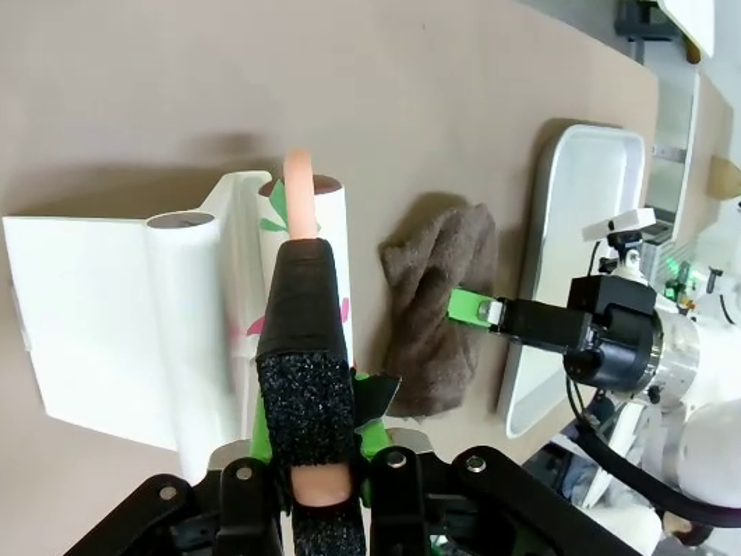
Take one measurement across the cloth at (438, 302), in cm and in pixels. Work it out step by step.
Real size ~ 14.7 cm
Opposite edges: (438, 214), (438, 412)
Size in pixels = 412 - 214 = 198 px
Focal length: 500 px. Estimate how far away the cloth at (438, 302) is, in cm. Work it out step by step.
Depth = focal length * real size / size in pixels = 500 * 14.7 / 198 = 37.1 cm
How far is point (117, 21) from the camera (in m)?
0.194
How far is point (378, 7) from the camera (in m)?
0.279
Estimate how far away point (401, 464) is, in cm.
10.7
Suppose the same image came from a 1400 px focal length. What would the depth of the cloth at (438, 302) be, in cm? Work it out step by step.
Depth = focal length * real size / size in pixels = 1400 * 14.7 / 198 = 103.9 cm
